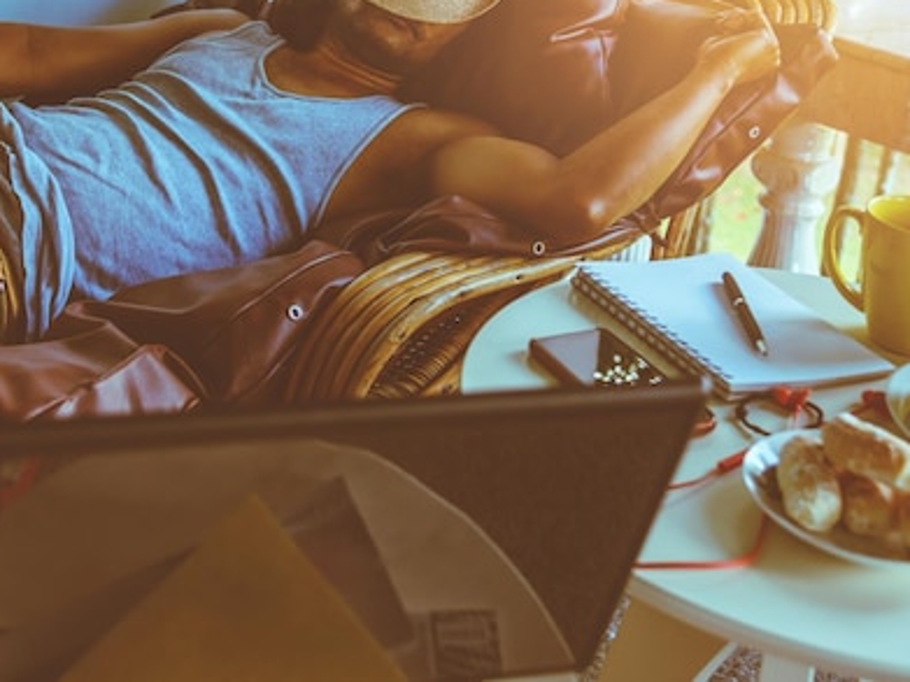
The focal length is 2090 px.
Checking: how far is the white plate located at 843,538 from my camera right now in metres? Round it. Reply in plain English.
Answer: I'd say 1.2 meters.
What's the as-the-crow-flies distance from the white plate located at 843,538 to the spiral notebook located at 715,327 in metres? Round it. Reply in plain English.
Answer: It's about 0.3 meters.
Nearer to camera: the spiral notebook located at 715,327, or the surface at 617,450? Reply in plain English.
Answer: The surface at 617,450 is the nearer one.
